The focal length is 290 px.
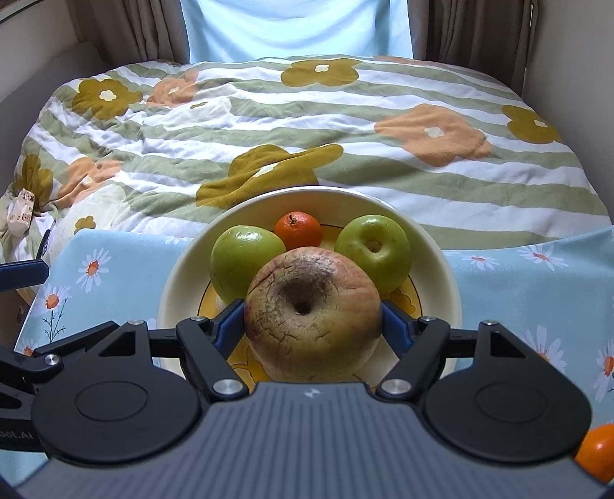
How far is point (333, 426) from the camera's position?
46 millimetres

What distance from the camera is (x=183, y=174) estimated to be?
61.3cm

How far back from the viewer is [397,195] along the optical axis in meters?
0.499

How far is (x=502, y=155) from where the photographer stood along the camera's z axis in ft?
1.770

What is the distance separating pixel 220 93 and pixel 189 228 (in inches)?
22.41

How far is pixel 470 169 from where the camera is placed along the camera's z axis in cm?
52.1

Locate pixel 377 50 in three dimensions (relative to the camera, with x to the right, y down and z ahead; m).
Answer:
(0.318, -0.891, 1.131)

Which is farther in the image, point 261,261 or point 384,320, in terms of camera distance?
point 261,261

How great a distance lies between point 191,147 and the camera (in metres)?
0.672

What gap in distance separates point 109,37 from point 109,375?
5.510 ft

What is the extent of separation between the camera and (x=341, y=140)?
2.013 feet

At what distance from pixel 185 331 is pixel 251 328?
0.036 m

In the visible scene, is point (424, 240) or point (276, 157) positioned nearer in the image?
point (424, 240)

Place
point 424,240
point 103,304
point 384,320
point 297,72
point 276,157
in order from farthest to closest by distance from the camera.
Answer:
point 297,72 > point 276,157 > point 103,304 > point 424,240 > point 384,320

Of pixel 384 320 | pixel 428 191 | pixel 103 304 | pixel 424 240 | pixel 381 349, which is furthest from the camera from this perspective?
pixel 428 191

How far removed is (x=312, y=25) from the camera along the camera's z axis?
1.066 m

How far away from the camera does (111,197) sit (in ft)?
1.925

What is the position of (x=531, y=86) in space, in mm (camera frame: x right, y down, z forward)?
(934, -637, 809)

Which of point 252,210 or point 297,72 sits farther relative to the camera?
point 297,72

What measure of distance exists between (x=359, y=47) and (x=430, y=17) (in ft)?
1.255

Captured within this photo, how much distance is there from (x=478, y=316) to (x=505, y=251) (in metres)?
0.091

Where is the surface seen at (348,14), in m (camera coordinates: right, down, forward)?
(0.173, -1.016, 1.009)

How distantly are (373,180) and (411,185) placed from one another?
0.073 meters
